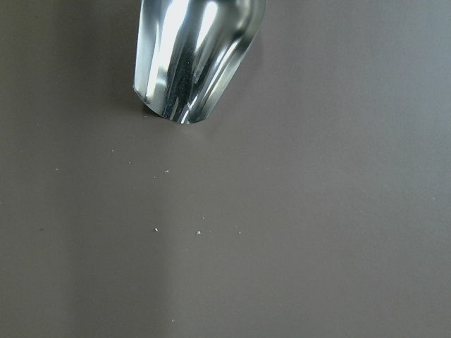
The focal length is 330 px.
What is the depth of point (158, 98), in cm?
28.1
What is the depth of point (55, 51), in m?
0.297
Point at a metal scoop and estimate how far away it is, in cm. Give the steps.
Position in the image: (191, 57)
Opposite edges: (136, 54), (240, 63)
Size in pixels = sqrt((240 - 136)^2 + (63 - 54)^2) = 104 px
Physical size: about 8.7 cm
Distance = focal length * physical size / size in pixels = 330 * 8.7 / 104 = 27.6 cm
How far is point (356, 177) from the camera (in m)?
0.304
